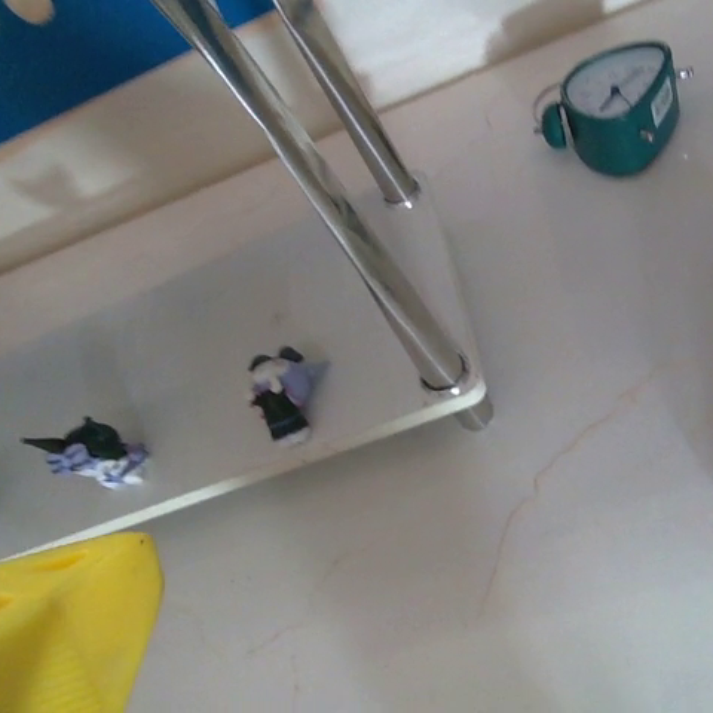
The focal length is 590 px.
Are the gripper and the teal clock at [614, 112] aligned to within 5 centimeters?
no
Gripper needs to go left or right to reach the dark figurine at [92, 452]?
For the dark figurine at [92, 452], it's left.
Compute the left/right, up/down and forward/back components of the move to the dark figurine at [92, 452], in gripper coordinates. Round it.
It's 9 inches to the left, 6 inches down and 9 inches forward.
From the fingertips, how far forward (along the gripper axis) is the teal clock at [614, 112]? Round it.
Approximately 15 inches.
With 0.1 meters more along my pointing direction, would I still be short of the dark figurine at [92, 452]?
yes
